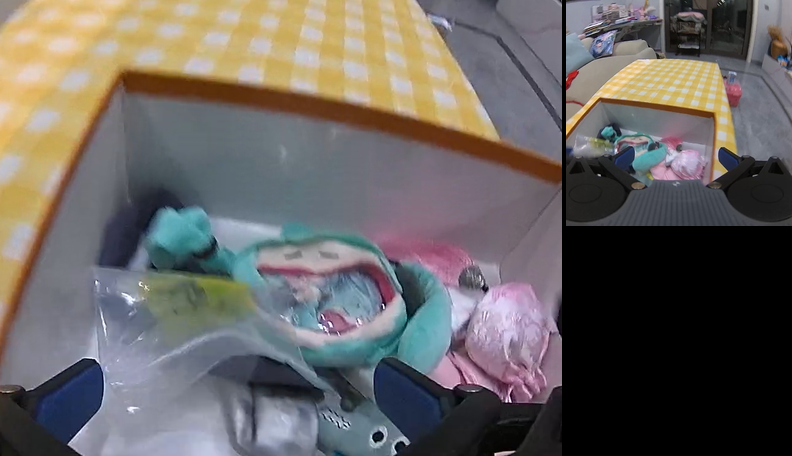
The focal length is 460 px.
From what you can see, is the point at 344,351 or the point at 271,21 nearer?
the point at 344,351

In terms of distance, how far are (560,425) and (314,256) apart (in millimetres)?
192

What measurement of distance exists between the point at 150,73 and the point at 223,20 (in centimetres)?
32.9

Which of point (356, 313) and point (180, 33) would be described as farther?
point (180, 33)

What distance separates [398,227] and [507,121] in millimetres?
1220

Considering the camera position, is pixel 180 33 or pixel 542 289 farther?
pixel 180 33

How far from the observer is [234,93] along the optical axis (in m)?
0.231

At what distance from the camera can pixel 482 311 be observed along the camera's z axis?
9.73 inches

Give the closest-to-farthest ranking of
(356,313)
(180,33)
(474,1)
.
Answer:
(356,313) → (180,33) → (474,1)

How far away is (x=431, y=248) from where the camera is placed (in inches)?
11.50

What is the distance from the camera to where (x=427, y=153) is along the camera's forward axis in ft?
0.835

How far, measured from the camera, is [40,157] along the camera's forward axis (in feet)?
1.034

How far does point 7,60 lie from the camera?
391 mm

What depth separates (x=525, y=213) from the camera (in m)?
0.284

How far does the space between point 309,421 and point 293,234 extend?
0.367 feet

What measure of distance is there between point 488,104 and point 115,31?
1.230 m

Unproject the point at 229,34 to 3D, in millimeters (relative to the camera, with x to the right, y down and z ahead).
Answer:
(-54, -220, 481)

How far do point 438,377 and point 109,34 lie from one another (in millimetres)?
460

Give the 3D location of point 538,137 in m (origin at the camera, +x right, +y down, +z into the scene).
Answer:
(0.829, -0.296, 1.275)

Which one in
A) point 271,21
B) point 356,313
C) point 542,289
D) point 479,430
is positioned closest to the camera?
point 479,430

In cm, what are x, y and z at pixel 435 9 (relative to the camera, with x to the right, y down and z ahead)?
(71.2, -98.4, 180.8)

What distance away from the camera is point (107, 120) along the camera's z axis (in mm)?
213

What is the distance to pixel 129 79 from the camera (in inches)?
8.78
